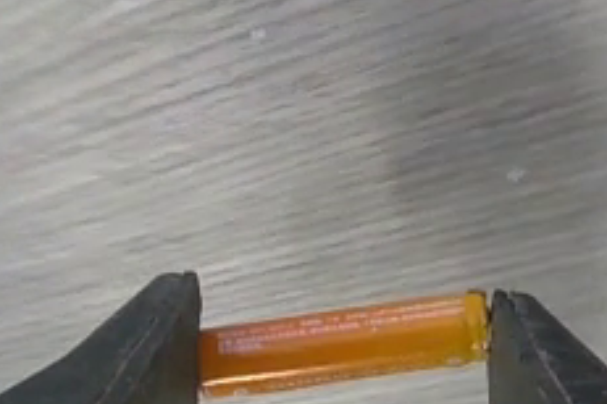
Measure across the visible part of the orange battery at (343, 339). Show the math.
Actual span ≈ 1.0 cm
Endpoints: (339, 309), (349, 379)
Span in pixels = √((349 − 339)² + (379 − 309)²) = 71 px
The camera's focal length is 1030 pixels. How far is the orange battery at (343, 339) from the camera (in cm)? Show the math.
Depth = focal length × actual span / span in pixels = 1030 × 1.0 / 71 = 14.5 cm
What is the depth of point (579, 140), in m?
0.171
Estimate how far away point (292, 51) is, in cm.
18.5
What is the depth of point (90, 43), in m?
0.199
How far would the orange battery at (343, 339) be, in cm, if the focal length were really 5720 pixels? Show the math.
Depth = focal length × actual span / span in pixels = 5720 × 1.0 / 71 = 80.6 cm
